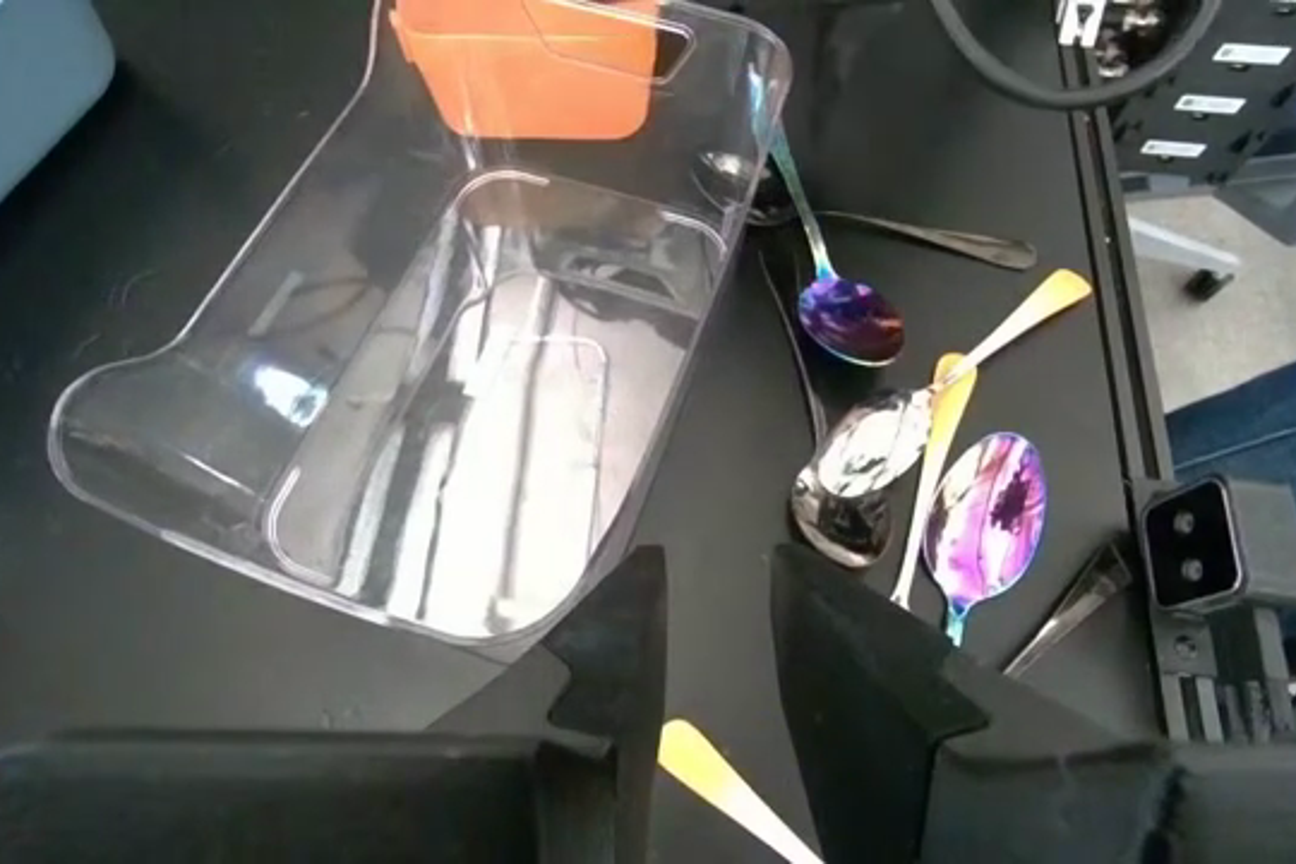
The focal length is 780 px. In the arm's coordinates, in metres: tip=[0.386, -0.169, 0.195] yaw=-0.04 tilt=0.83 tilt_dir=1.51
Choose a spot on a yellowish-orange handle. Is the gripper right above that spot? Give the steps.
Yellowish-orange handle: pixel (709, 781)
Where the gripper would land: (658, 746)
Offset right in the picture ≈ 0.018 m
Offset up in the picture ≈ -0.011 m
Picture right, in the arm's axes = (cos(yaw), sin(yaw)) = (cos(-0.04), sin(-0.04)) = (0.999, -0.040)
Picture up, in the arm's axes = (-sin(yaw), cos(yaw)) = (0.040, 0.999)
Move = offset right × picture right + offset up × picture up = 0.018 × (0.999, -0.040) + (-0.011) × (0.040, 0.999) = (0.018, -0.012) m
Goal = tip + move = (0.386, -0.169) + (0.018, -0.012) = (0.404, -0.181) m
Length of the move = √(0.018² + (-0.012)²) = 0.022 m
Lined up (within 0.02 m)? 0.022 ≥ 0.02, so no
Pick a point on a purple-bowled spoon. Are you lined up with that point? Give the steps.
Purple-bowled spoon: pixel (985, 510)
Where the gripper would land: (658, 746)
Offset right in the picture ≈ 0.129 m
Offset up in the picture ≈ 0.084 m
Picture right, in the arm's axes = (cos(yaw), sin(yaw)) = (cos(-0.04), sin(-0.04)) = (0.999, -0.040)
Picture up, in the arm's axes = (-sin(yaw), cos(yaw)) = (0.040, 0.999)
Move = offset right × picture right + offset up × picture up = 0.129 × (0.999, -0.040) + 0.084 × (0.040, 0.999) = (0.132, 0.079) m
Goal = tip + move = (0.386, -0.169) + (0.132, 0.079) = (0.518, -0.090) m
Length of the move = √(0.132² + 0.079²) = 0.154 m
Lined up (within 0.02 m)? 0.154 ≥ 0.02, so no
